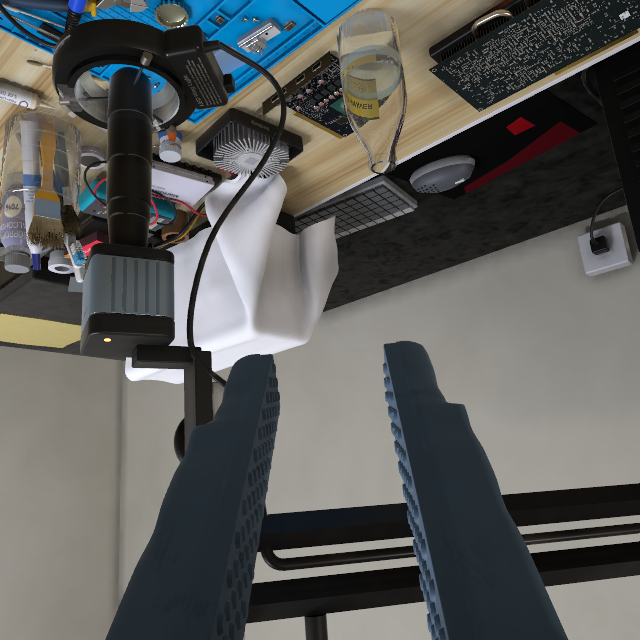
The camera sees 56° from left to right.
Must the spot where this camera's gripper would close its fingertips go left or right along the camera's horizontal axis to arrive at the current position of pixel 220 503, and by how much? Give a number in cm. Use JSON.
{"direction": "left", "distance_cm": 2.0}

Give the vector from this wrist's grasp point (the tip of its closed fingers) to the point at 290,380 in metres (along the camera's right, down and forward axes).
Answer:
(-0.090, 0.162, 1.597)

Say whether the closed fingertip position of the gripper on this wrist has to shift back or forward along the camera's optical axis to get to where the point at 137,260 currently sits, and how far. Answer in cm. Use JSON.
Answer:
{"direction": "forward", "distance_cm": 10.4}

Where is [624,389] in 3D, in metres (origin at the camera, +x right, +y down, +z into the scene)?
(0.578, 0.132, 1.140)

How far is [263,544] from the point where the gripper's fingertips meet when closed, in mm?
140

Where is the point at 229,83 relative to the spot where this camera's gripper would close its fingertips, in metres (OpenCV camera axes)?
(-0.052, -0.143, 0.156)

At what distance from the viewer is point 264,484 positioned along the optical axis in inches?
5.07

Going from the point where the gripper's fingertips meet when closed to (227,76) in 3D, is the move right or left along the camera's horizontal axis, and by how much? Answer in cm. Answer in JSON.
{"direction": "left", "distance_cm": 5.3}

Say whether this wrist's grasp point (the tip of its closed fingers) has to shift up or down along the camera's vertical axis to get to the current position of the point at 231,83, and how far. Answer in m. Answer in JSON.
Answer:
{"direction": "up", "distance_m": 0.143}

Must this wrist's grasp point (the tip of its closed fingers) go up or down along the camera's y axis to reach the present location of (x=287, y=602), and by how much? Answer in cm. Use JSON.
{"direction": "down", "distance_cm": 10.9}

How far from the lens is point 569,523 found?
116.9 centimetres

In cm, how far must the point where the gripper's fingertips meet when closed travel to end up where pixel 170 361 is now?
13.3

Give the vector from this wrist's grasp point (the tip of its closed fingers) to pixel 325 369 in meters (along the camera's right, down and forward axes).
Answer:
(0.012, 0.123, 1.508)

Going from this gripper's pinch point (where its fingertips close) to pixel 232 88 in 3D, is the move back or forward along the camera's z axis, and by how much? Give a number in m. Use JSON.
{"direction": "forward", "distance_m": 0.159}

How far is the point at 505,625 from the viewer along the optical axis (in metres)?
0.07

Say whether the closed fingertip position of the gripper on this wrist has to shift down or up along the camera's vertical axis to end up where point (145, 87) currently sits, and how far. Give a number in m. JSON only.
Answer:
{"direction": "up", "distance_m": 0.137}

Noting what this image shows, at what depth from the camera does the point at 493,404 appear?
1317 millimetres
